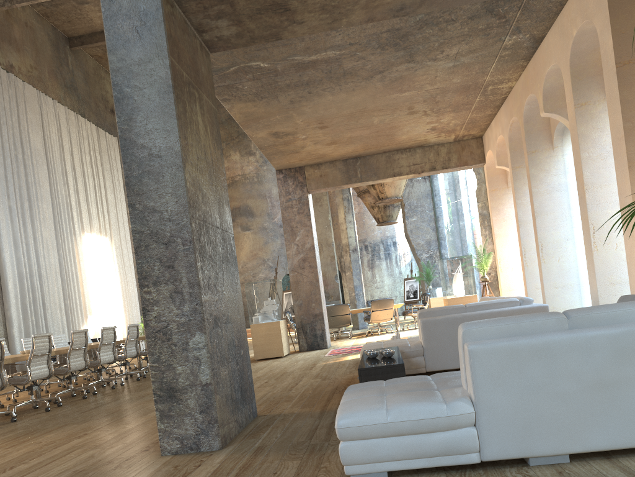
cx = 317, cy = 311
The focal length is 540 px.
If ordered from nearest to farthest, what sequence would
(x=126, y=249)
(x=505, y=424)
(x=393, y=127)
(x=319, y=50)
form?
(x=505, y=424)
(x=319, y=50)
(x=393, y=127)
(x=126, y=249)

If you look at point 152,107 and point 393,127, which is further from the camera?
point 393,127

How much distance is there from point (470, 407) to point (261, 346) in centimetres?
820

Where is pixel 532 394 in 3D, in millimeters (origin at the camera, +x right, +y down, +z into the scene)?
(1031, 392, 2615)

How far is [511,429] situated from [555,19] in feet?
18.8

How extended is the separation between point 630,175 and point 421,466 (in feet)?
13.0

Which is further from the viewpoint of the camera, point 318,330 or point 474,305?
point 318,330

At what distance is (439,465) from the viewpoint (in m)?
2.68

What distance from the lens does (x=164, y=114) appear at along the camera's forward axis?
3777 mm

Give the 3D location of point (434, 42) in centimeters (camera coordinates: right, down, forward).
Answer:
(140, -322, 652)

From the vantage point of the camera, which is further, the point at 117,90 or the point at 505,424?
the point at 117,90

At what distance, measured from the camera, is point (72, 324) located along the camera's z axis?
56.1 feet

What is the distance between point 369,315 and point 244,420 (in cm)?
975

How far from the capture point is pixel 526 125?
8.13 m

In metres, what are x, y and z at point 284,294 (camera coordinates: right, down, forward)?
(-1.04, -0.55, 17.16)

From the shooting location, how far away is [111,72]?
12.5 ft

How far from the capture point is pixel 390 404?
2.76m

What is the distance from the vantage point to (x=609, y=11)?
16.6 feet

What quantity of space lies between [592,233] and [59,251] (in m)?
15.5

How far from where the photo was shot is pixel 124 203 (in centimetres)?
2195

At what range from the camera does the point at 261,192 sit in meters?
25.3

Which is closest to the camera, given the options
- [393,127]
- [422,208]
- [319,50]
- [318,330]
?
[319,50]

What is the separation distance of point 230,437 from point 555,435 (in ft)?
7.54
